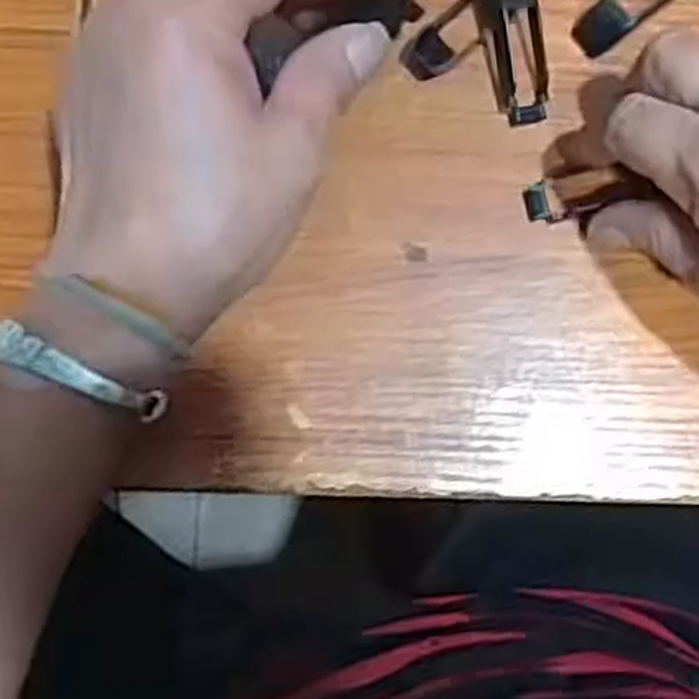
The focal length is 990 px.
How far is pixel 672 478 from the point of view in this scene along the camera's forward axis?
13.72 inches

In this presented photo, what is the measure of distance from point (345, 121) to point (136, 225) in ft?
0.388

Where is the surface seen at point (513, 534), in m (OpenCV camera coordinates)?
(0.081, 0.091, 0.488)

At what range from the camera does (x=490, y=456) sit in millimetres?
349

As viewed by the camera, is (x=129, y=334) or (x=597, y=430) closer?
(x=129, y=334)

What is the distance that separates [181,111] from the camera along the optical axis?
26.4 cm

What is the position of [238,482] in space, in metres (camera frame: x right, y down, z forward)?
(-0.037, 0.045, 0.342)

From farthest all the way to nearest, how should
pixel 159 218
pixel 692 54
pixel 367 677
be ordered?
pixel 367 677, pixel 692 54, pixel 159 218

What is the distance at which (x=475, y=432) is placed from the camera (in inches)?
13.82

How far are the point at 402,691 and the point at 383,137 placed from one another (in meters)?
0.217

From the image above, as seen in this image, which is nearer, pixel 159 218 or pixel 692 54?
pixel 159 218

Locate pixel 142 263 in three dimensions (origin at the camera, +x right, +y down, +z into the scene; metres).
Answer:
(-0.054, -0.023, 0.265)

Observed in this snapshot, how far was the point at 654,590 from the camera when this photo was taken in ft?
1.548

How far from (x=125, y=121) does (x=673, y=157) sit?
15.9cm

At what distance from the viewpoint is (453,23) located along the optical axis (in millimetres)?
361

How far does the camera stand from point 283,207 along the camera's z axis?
28.3 cm

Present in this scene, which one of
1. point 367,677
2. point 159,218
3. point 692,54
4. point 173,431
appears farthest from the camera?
point 367,677

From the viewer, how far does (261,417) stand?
1.137ft

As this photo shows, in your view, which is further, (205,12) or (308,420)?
(308,420)

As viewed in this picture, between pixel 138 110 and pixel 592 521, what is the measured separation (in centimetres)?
31.7

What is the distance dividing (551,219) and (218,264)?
0.454ft

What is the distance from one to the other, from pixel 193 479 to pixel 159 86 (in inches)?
5.31

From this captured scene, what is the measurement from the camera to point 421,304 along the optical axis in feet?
1.164
